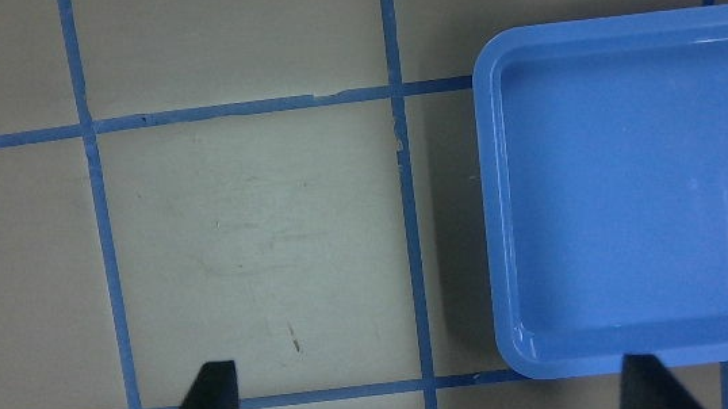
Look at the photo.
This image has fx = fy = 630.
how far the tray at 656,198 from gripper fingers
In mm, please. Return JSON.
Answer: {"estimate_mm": 388}
